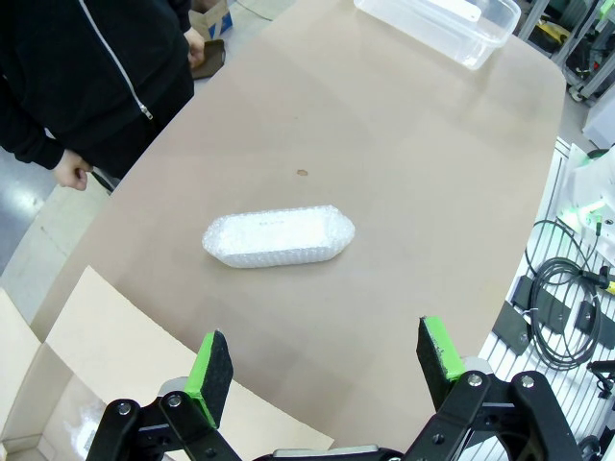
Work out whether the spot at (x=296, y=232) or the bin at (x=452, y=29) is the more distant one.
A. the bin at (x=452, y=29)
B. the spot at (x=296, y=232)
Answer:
A. the bin at (x=452, y=29)
